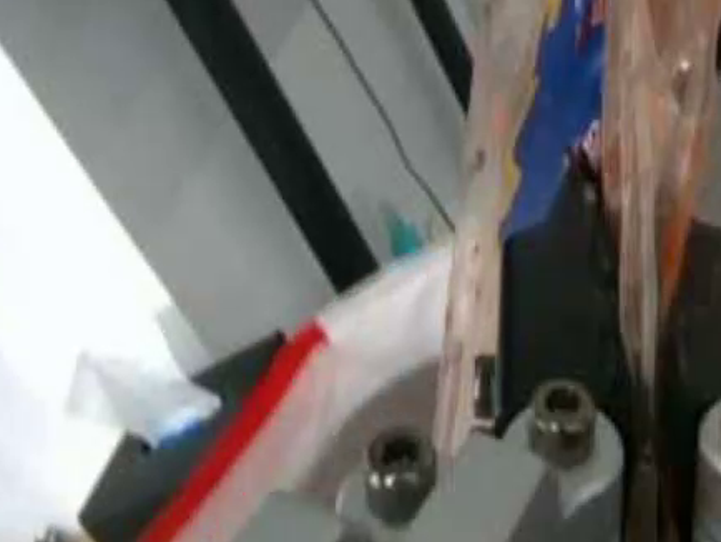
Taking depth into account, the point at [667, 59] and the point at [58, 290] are 94.9 centimetres apart.
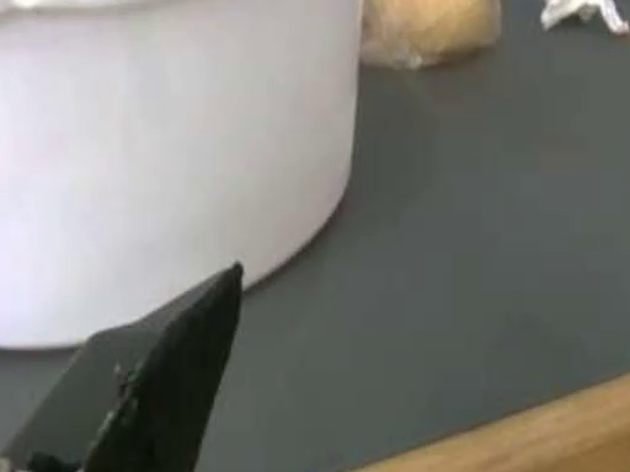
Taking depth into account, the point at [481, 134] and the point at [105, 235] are 19.3 centimetres apart.
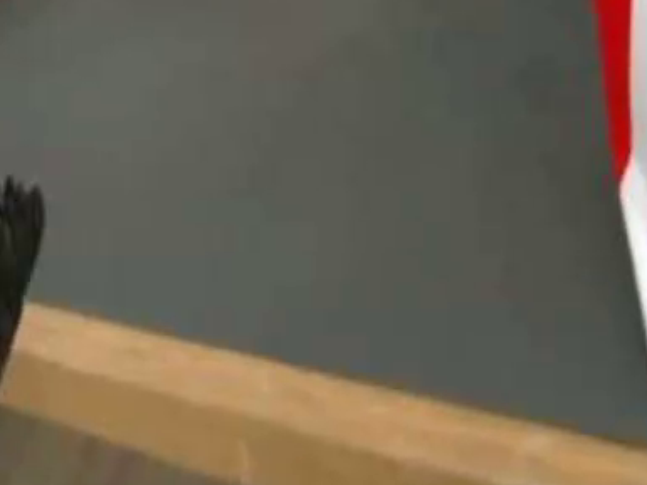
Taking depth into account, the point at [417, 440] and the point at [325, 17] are 20.5 centimetres apart.
